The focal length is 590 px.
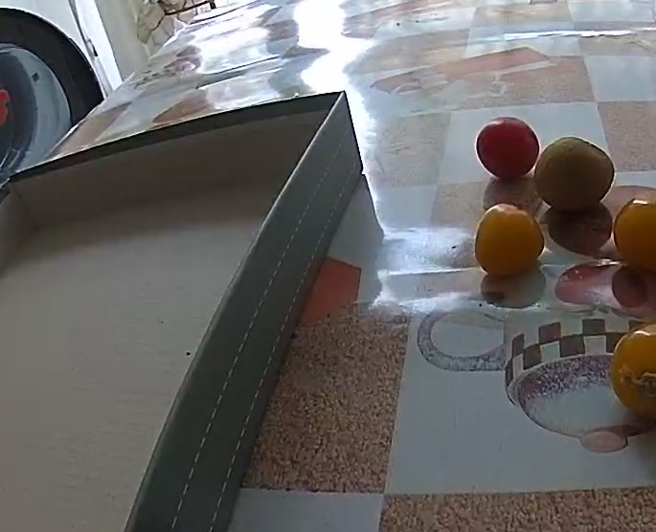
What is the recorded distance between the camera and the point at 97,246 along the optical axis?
10.46 inches

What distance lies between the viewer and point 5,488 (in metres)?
0.17

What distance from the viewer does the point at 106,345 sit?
204 millimetres

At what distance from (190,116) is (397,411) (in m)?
0.28

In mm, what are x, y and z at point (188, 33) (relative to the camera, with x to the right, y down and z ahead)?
(-163, -251, 597)

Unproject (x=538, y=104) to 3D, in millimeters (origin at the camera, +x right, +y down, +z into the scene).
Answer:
(91, -76, 252)

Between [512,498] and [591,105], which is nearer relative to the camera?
[512,498]

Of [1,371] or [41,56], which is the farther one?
[41,56]

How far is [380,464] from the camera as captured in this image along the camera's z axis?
0.442ft

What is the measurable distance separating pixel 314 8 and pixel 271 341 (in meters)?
0.43

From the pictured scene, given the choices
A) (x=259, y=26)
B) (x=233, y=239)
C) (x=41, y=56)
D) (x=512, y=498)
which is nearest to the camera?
(x=512, y=498)

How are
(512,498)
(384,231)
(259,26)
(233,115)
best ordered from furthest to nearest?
(259,26) > (233,115) > (384,231) > (512,498)

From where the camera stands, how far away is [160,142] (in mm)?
265

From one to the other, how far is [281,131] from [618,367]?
0.552 feet

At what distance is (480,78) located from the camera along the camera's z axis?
288mm

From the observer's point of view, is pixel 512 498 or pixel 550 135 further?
pixel 550 135

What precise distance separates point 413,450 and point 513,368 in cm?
3.4

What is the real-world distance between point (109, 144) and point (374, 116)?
0.428 ft

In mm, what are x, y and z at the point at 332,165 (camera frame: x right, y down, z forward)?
(1, -36, 213)

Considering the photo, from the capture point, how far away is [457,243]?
0.19 m

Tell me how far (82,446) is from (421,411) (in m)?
0.11

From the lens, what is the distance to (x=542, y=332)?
14.9cm

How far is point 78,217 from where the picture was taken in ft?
0.98
